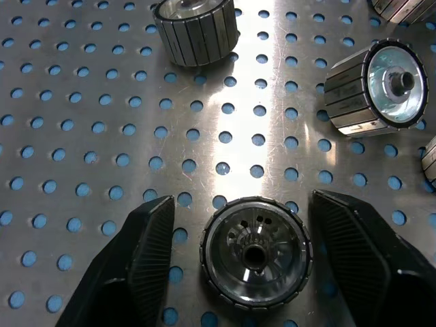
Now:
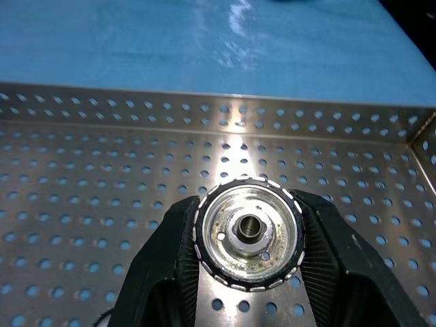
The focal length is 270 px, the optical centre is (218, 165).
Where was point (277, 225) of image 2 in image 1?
moved
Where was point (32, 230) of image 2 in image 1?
out of view
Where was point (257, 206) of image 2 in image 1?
moved
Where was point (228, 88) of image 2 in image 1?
out of view
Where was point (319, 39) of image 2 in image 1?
out of view
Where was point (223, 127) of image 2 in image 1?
out of view
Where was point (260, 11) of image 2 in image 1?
out of view
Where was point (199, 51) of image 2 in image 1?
out of view
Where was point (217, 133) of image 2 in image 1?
out of view
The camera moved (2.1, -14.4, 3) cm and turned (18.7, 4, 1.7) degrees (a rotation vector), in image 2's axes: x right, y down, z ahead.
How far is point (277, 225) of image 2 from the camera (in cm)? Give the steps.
In image 1: it moved, so can't triangulate
Estimated depth ≈ 8.6 cm
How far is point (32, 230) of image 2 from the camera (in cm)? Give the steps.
In image 1: out of view, so can't triangulate
Estimated depth ≈ 19.9 cm
